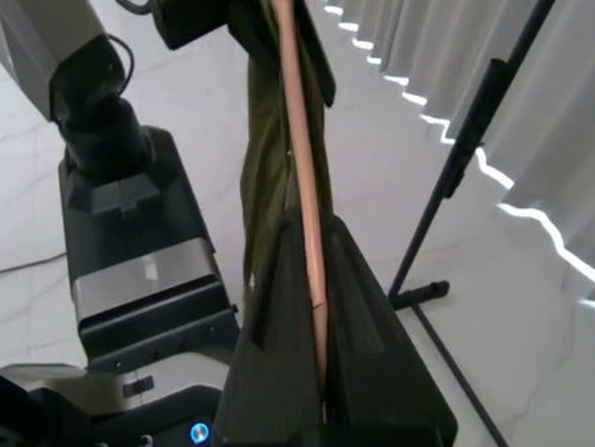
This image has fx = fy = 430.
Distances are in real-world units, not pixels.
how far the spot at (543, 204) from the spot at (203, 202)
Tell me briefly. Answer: Close to 1.15 meters.
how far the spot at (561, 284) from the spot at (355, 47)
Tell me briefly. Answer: Close to 1.50 meters.
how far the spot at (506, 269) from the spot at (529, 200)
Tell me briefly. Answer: Close to 0.29 meters.
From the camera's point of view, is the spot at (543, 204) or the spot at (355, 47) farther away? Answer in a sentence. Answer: The farther one is the spot at (355, 47).
